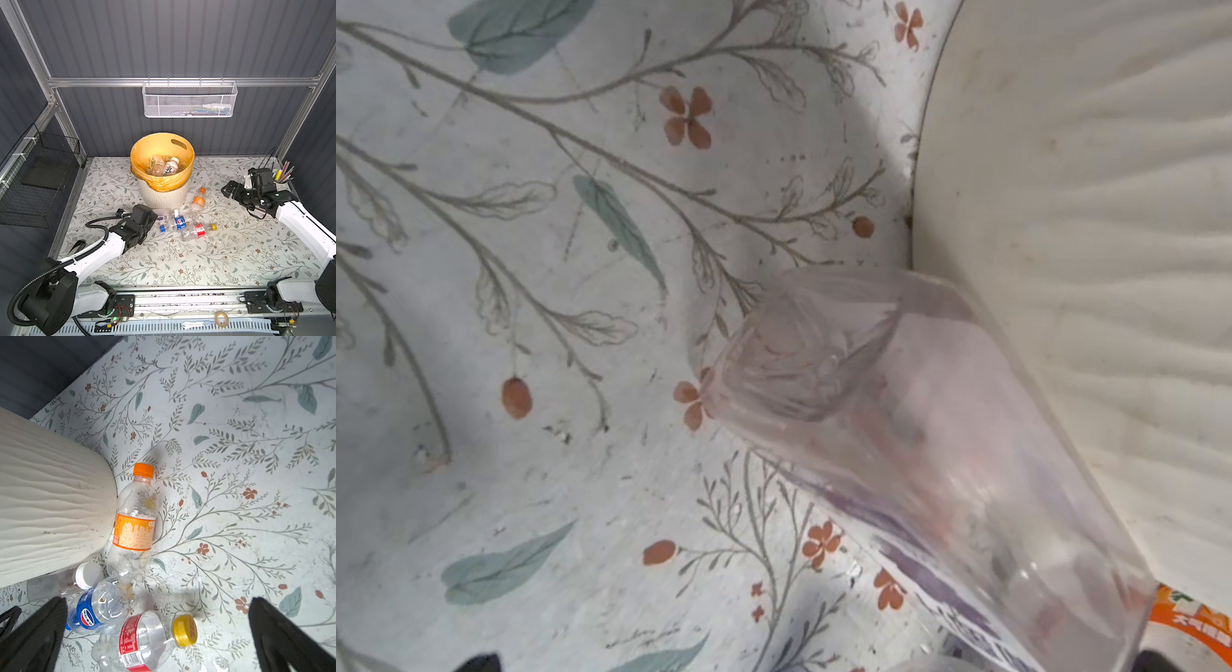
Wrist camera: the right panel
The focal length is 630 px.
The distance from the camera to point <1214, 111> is 0.113 m.
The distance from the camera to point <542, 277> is 0.132 m.
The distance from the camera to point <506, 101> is 0.125 m.
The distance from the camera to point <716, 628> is 0.165 m.
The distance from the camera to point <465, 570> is 0.130 m.
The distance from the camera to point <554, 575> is 0.140 m.
